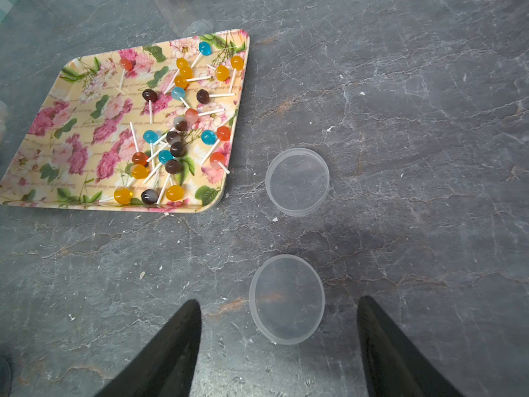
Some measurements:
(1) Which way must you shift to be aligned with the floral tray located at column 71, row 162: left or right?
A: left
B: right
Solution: A: left
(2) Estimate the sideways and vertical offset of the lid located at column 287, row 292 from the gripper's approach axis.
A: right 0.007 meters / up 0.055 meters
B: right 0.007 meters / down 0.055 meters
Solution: B: right 0.007 meters / down 0.055 meters
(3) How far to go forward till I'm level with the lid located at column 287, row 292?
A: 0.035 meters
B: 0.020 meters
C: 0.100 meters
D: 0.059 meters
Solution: D: 0.059 meters
